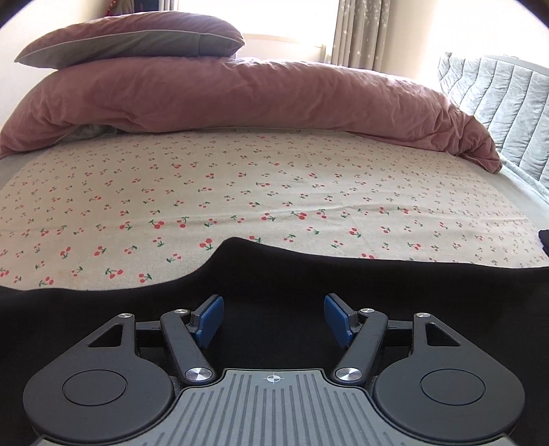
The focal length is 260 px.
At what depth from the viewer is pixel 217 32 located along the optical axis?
1.428 ft

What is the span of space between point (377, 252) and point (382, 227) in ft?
0.161

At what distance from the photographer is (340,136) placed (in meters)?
0.591

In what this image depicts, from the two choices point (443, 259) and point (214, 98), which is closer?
point (443, 259)

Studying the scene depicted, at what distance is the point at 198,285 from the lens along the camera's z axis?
176mm

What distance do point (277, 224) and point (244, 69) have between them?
1.333ft

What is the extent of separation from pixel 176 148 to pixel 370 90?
1.634 ft

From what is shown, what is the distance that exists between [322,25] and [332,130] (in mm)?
2001

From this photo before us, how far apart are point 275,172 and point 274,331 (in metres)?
0.263

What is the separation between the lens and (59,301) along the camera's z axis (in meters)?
0.126

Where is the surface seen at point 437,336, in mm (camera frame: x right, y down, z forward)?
(61, 37, 77)

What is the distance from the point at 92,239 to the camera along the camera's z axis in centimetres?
21.5

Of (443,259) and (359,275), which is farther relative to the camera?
(443,259)

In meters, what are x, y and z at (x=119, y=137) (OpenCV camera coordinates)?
(-0.341, -0.218, 0.456)

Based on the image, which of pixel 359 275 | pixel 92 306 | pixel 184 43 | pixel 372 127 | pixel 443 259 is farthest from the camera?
pixel 372 127

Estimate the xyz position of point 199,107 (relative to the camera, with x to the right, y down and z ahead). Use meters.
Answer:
(-0.152, -0.261, 0.454)

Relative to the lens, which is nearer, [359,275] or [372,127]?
[359,275]

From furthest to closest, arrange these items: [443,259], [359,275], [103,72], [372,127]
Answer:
[372,127] > [103,72] > [443,259] > [359,275]

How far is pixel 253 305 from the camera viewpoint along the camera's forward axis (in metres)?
0.176

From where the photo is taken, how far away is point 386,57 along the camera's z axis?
1.902 m

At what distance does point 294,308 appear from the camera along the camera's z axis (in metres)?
0.177

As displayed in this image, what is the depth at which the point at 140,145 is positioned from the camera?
41.3 centimetres

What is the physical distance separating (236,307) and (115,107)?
504 millimetres
